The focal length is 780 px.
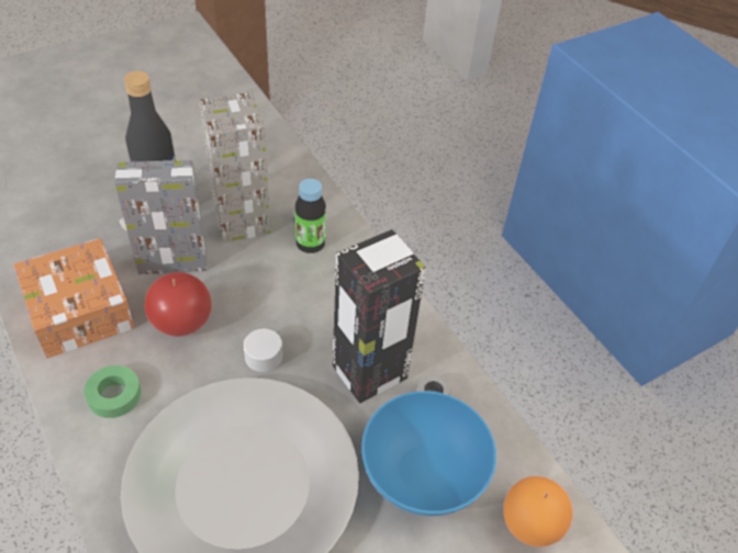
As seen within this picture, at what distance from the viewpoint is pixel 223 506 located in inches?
33.94

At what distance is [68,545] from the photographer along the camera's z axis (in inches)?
69.95

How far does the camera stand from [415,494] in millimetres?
882

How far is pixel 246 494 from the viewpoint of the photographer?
87.2 cm

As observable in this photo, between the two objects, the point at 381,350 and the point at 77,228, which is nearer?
the point at 381,350

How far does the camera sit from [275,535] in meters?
0.843

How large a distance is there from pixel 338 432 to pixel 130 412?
25.1 cm

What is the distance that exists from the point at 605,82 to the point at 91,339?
53.94 inches

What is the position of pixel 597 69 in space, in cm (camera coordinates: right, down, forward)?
(55.9, -50.5, 188.8)

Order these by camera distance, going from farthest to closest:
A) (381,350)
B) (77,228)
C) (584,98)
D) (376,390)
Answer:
(584,98) → (77,228) → (376,390) → (381,350)

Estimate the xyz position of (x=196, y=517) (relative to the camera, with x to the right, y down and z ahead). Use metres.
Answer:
(-0.187, 0.262, 0.852)

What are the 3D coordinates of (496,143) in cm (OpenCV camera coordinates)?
(46.0, -47.9, 279.0)

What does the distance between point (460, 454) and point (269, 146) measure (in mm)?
609

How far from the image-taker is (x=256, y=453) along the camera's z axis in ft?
2.970

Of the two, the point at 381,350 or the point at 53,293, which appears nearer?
the point at 381,350

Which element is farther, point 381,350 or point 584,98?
point 584,98

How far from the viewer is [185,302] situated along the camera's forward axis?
37.84 inches

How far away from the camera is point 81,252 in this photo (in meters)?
1.016

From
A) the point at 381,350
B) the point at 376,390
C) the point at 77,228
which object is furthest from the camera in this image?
the point at 77,228

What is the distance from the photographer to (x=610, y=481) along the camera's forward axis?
1.947 meters

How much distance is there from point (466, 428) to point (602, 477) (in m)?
1.188

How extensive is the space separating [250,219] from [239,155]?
12.0 centimetres

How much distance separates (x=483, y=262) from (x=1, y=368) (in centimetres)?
138.8
